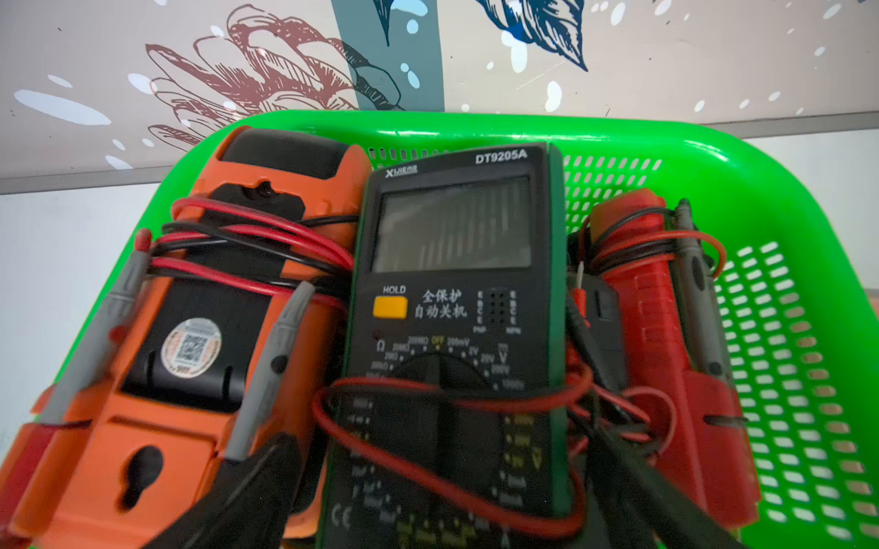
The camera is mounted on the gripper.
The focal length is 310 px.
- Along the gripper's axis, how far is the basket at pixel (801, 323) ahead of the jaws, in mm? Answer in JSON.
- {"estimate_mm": 69}
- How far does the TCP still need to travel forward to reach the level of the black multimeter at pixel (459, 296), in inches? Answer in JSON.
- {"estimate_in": 1.2}
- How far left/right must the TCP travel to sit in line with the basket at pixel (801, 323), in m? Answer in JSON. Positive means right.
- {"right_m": 0.184}
